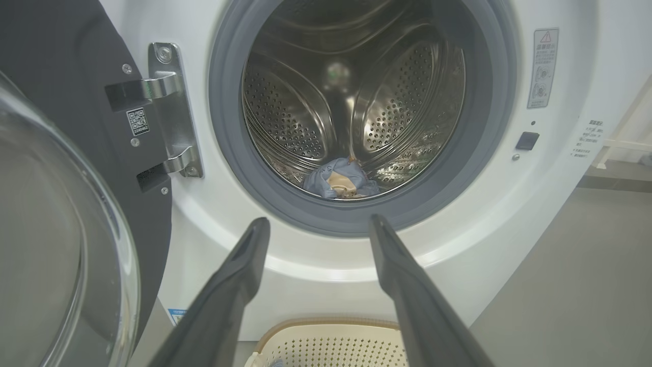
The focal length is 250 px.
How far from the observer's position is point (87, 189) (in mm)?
116

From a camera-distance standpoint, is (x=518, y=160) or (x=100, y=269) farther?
(x=518, y=160)

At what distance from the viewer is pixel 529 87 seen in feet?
0.869

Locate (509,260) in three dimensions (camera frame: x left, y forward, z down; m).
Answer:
(-0.289, 0.382, 0.133)

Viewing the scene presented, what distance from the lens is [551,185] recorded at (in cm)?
31.1

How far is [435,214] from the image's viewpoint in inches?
13.90

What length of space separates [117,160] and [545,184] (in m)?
0.459

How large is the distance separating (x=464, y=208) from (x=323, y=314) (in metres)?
0.288

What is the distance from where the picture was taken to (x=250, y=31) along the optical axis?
0.742ft

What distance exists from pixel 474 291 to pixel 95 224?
506 millimetres

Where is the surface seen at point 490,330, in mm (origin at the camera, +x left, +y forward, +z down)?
(-364, 531, 339)

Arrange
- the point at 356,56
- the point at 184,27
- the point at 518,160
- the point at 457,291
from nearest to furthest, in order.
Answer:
the point at 184,27 < the point at 518,160 < the point at 457,291 < the point at 356,56

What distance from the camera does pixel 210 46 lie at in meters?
0.231

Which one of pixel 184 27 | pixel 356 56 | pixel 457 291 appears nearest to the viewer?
pixel 184 27

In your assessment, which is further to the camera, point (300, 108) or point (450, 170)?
point (300, 108)

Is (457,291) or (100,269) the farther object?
(457,291)

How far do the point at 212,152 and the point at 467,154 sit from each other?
31.2cm

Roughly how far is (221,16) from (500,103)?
297 mm

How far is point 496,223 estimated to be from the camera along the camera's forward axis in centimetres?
34.3

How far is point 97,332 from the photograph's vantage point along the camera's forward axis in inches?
5.96

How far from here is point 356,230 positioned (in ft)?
1.186

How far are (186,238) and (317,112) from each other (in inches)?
16.80

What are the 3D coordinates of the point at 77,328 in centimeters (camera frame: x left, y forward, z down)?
(16.7, 15.8, 10.3)
